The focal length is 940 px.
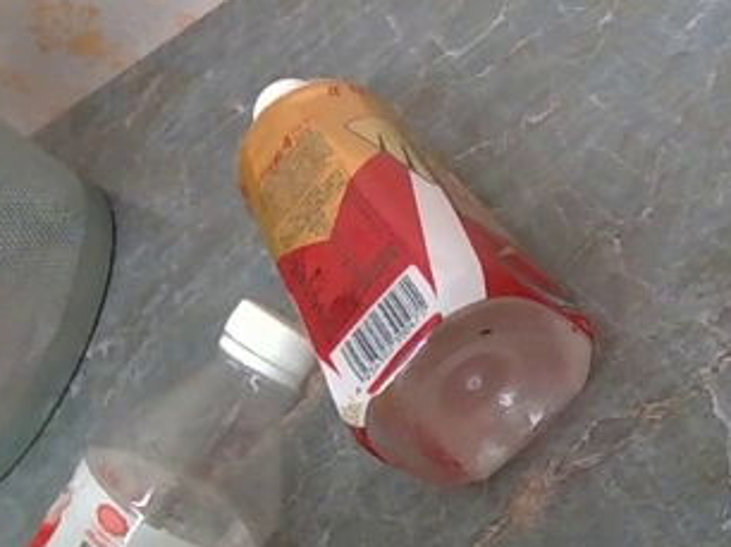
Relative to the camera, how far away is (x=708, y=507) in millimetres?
225

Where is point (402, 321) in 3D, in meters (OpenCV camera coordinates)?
(0.010, 0.012, 0.237)

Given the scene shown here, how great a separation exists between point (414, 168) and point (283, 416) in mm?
115

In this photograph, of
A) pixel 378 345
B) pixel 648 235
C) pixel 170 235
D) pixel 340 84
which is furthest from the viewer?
pixel 170 235

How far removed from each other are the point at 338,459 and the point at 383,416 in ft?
0.296

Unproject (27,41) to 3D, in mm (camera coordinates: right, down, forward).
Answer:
(-213, -147, 629)

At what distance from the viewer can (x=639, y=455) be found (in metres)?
0.246

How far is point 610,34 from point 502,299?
0.465 ft

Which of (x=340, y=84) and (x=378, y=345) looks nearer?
(x=378, y=345)

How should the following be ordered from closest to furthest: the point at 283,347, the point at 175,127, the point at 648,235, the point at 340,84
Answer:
the point at 648,235
the point at 283,347
the point at 340,84
the point at 175,127

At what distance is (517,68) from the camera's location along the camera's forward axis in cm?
35.5

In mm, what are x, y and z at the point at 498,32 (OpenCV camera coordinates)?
(53, -96, 374)

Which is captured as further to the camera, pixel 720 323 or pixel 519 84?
pixel 519 84

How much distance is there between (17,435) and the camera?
47.4cm

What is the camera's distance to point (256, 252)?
42.1 centimetres

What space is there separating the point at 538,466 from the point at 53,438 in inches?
11.23

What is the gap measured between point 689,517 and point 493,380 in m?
0.062

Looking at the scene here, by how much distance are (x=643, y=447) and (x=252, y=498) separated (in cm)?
13.4

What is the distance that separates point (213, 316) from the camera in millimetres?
421

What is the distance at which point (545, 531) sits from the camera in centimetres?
25.5

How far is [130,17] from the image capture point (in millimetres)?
602

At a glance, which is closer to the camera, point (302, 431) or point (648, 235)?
point (648, 235)

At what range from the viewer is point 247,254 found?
0.425m
